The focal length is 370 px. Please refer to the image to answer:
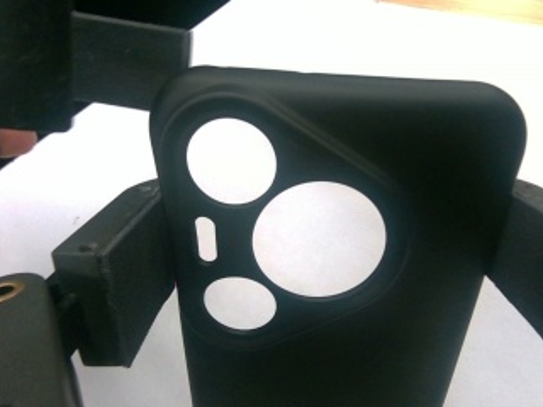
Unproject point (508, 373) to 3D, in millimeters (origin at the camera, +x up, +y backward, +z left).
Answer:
(-80, -162, -110)

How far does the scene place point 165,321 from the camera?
24.2 cm

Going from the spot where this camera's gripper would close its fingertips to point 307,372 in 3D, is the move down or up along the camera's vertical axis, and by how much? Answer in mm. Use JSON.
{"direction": "down", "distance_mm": 38}

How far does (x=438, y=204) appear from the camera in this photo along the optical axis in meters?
0.08

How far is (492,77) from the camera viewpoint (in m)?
0.27

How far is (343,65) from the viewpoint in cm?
34.2

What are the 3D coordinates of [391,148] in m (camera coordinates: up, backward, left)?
(0.012, -0.076, -0.025)

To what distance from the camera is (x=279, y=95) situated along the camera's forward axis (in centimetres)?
7.5

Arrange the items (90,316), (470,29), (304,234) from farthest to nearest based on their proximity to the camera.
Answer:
1. (470,29)
2. (304,234)
3. (90,316)

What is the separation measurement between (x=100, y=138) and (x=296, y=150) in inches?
14.58

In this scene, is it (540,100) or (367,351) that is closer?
(367,351)

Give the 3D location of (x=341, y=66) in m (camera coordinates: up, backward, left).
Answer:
(0.128, -0.340, -0.066)

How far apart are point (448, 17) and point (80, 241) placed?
38.0 centimetres

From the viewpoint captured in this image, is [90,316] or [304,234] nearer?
[90,316]

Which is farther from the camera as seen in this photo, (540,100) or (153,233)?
(540,100)

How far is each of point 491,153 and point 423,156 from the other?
1.4 cm

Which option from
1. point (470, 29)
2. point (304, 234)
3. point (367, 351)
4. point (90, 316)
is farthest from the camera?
point (470, 29)

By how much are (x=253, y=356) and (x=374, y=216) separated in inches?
6.31

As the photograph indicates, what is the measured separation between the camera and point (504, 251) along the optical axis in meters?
0.08

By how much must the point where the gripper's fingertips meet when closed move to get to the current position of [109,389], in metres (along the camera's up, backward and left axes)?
(-0.104, -0.115, 0.114)

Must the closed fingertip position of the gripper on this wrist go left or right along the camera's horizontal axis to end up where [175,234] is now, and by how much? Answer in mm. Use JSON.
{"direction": "left", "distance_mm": 40}

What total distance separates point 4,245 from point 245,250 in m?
0.34

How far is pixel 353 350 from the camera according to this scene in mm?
93

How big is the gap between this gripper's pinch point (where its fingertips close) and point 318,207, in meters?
0.14

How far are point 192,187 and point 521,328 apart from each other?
0.18 m

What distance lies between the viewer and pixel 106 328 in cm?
7.3

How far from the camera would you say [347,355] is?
9.4 centimetres
